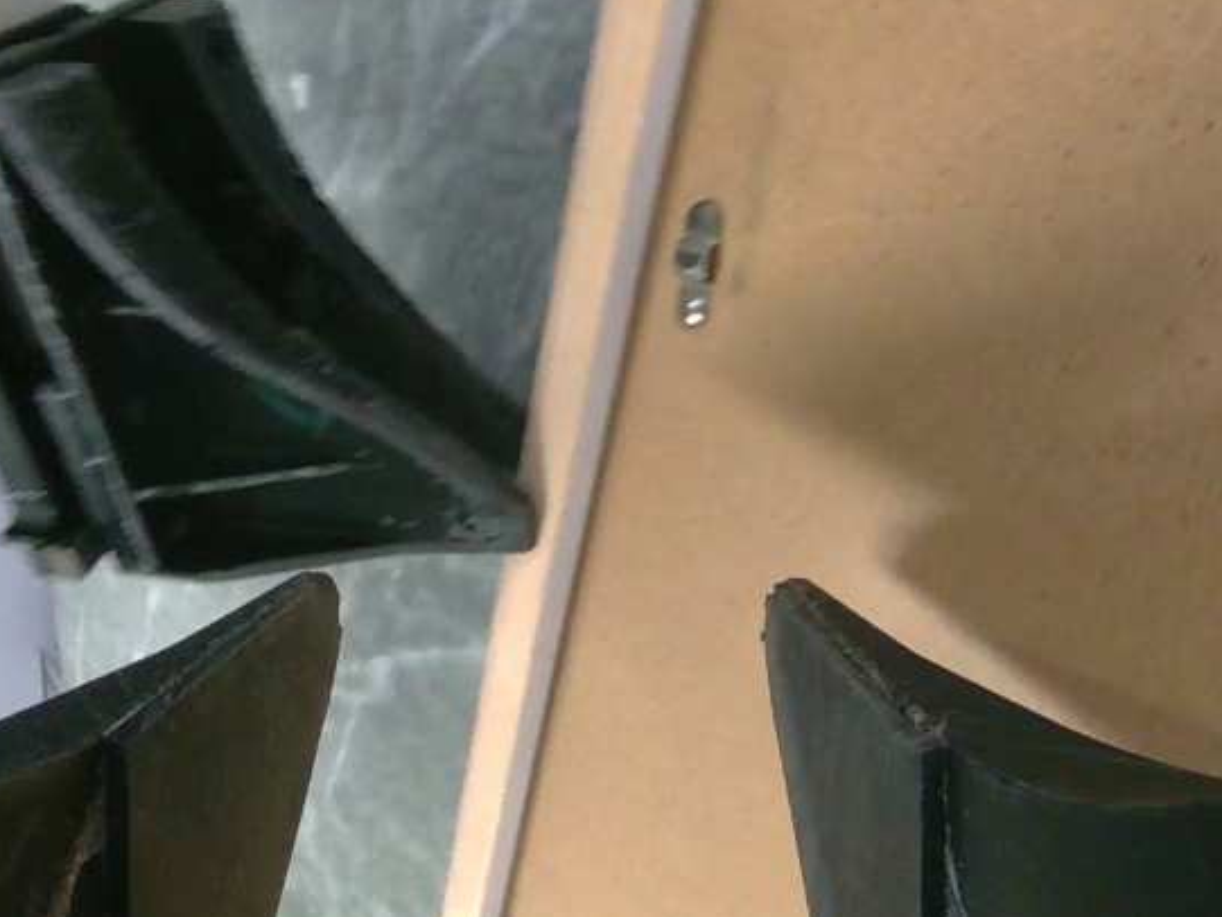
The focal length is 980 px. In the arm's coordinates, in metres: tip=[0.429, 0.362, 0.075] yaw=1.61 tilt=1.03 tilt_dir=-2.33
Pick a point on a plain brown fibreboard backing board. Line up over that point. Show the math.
Plain brown fibreboard backing board: at (1094, 398)
Spot straight below the gripper: (761, 539)
Offset right in the image: about 0.056 m
Offset up in the image: about 0.031 m
Image right, in the arm's axes = (cos(yaw), sin(yaw)) = (cos(1.61), sin(1.61)) = (-0.039, 0.999)
Image up, in the arm's axes = (-sin(yaw), cos(yaw)) = (-0.999, -0.039)
Move = offset right * image right + offset up * image up = 0.056 * (-0.039, 0.999) + 0.031 * (-0.999, -0.039) = (-0.033, 0.055) m
New position = tip + move = (0.429, 0.362) + (-0.033, 0.055) = (0.396, 0.417) m
Length of the move = sqrt((-0.033)^2 + 0.055^2) = 0.064 m
Lined up before the move (within 0.02 m)? 0.064 >= 0.02, so no
